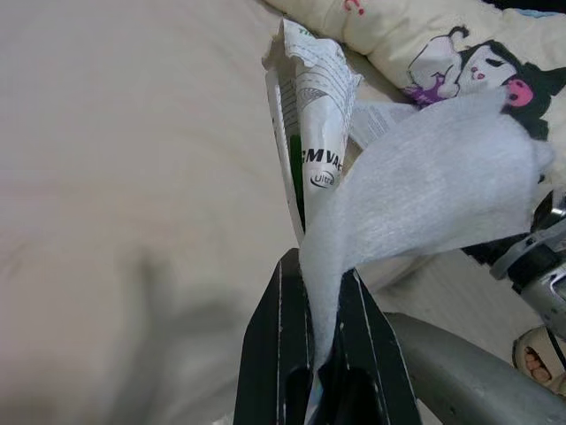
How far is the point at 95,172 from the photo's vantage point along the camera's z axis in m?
0.297

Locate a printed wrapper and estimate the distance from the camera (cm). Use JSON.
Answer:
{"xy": [311, 142], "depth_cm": 9.4}

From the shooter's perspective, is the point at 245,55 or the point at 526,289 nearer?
the point at 526,289

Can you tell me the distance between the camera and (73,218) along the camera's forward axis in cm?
26.9

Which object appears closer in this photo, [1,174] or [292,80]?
[292,80]

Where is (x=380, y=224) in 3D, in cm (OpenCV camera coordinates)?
(2.1, 0.3, 7.8)

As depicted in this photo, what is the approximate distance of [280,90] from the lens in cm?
11.4

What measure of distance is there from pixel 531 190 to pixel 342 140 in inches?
1.87

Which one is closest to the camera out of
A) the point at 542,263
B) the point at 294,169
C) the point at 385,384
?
the point at 385,384

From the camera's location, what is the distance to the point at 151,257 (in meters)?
0.272

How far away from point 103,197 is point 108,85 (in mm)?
138

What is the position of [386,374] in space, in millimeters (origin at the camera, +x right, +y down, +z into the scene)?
(19, 29, 64)

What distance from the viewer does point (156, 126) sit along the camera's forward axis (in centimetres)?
34.6

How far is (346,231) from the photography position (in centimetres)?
7.6

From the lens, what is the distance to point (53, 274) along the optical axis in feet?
0.801

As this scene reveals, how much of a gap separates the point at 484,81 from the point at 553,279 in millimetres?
270

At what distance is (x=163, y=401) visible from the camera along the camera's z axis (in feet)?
0.825

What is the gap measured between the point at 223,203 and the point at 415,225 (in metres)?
0.254
